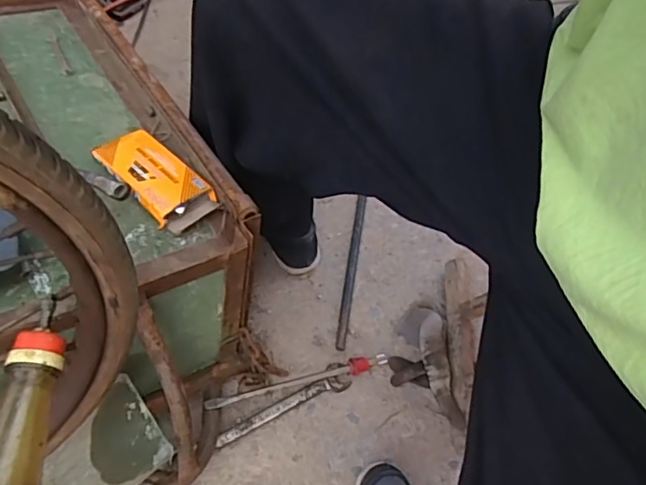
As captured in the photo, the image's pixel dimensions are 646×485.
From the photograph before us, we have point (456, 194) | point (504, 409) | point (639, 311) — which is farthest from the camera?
point (456, 194)

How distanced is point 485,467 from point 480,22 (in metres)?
0.387

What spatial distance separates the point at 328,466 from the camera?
74.3cm

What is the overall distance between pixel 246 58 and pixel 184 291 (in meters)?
0.265

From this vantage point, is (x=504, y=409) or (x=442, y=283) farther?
(x=442, y=283)

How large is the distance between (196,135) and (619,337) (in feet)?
1.780

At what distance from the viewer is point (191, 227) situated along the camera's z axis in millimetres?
623

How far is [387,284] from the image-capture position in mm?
907

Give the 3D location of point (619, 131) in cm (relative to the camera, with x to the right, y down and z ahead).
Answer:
(16.9, -6.3, 30.8)

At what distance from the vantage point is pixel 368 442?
2.495 feet

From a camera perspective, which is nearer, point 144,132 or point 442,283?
point 144,132

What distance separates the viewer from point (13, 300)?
52.8 cm

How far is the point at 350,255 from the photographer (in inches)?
36.93

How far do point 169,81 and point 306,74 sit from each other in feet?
2.581

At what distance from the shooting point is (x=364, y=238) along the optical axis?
0.960m

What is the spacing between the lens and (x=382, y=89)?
500 millimetres

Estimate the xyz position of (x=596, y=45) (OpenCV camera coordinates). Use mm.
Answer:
(148, -107, 293)

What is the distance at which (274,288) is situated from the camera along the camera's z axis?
0.895 m

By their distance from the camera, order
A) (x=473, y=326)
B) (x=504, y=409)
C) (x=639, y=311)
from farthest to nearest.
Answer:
(x=473, y=326) → (x=504, y=409) → (x=639, y=311)

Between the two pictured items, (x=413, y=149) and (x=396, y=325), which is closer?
(x=413, y=149)

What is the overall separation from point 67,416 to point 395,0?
493 mm

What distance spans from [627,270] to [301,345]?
23.63 inches

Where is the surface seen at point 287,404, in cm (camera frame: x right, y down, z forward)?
(-5.2, 23.5, 78.0)
